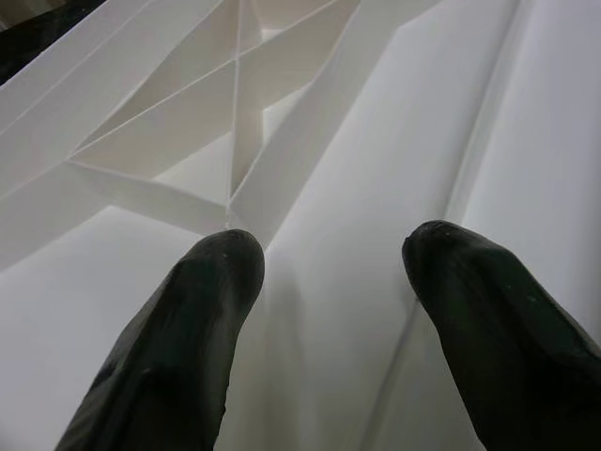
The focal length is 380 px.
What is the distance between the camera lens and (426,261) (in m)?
0.091

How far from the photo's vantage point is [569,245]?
0.406 feet

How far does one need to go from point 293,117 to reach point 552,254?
11.0 cm

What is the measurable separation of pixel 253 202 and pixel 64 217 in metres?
0.115

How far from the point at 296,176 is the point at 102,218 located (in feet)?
0.348

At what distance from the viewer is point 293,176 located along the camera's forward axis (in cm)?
16.8

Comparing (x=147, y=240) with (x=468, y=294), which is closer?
(x=468, y=294)

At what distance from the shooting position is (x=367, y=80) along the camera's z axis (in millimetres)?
201

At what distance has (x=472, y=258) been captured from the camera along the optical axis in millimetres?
74

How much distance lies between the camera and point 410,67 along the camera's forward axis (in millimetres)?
198

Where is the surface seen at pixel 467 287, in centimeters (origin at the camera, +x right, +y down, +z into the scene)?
(3.1, 1.2, 7.2)

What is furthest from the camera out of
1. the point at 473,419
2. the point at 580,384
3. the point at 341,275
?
the point at 341,275

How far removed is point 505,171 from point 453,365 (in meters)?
0.092

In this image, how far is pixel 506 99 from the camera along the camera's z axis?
16.5 centimetres

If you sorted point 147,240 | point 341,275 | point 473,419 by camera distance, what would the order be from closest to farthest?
point 473,419
point 341,275
point 147,240

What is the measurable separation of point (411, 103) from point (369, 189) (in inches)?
2.14

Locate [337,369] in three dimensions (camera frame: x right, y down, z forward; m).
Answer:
(0.010, 0.044, 0.115)

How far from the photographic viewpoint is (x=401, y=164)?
16.3 centimetres

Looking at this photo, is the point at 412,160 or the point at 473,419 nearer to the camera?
the point at 473,419

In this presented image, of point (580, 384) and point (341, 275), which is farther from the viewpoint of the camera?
point (341, 275)

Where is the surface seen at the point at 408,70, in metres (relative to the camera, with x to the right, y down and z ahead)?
(0.054, -0.080, 0.197)

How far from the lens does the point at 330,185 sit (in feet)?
0.554
